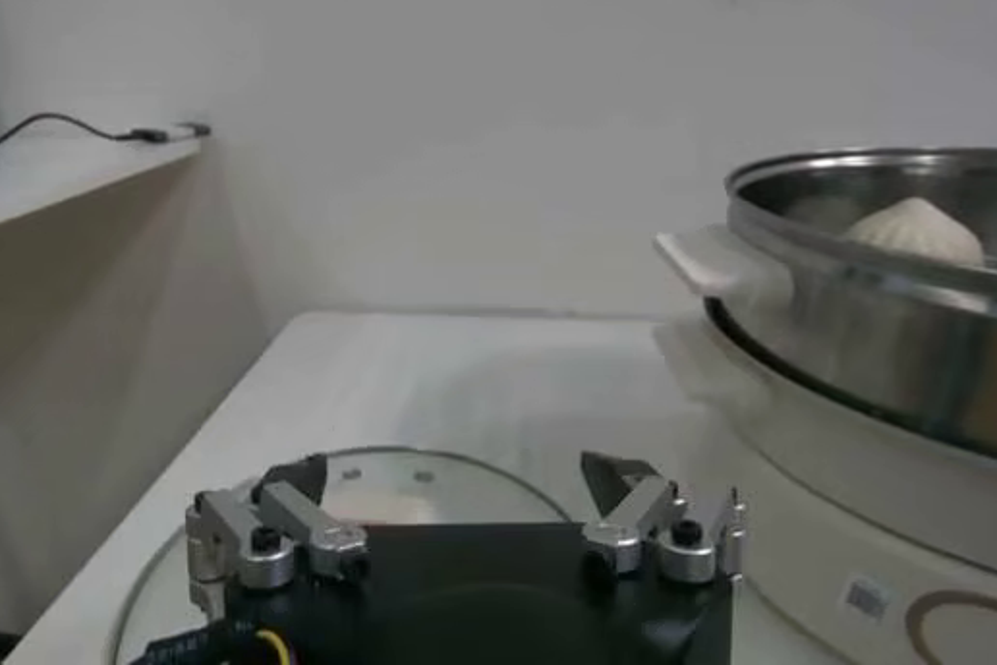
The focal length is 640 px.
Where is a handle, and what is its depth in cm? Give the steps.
Position in the image: (719, 265)
Edges: (662, 256), (785, 267)
Apparent size = √((785 − 662)² + (267 − 256)²) = 123 px
Actual size ≈ 6.1 cm
Distance = focal length × actual size / apparent size = 640 × 6.1 / 123 = 31.7 cm
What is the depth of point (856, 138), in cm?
60.8
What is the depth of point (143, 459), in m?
0.93
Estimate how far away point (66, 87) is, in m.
0.73
